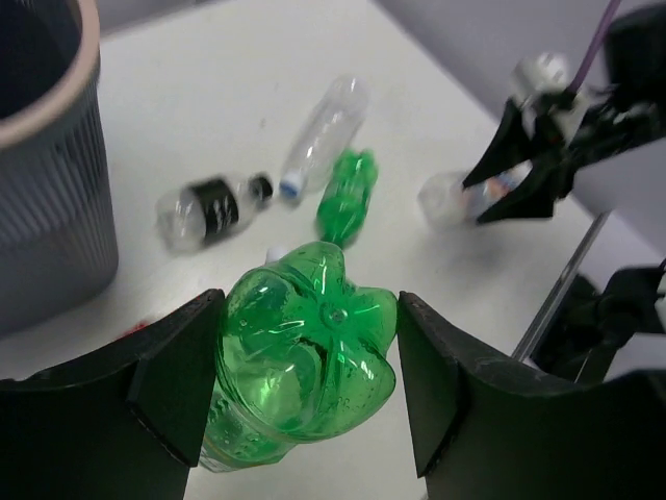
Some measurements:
Determine whether the point at 40,238 is positioned at a distance of less than 50 centimeters from the camera.
=> yes
the depth at the point at 99,135?
=> 24.8 centimeters
From where the camera sits, does the point at 342,147 lie nearer than the point at 177,196?
=> no
Quick one: depth of the point at 466,234?
=> 62.6 centimeters
Estimate how far the point at 342,147 lies from the point at 296,50 in the physical scene.
=> 19.2 centimeters
What's the 3D distance the point at 177,196 to the point at 99,135?
=> 19.1 centimeters
What's the camera's distance to the point at 560,44?
=> 66.1 centimeters
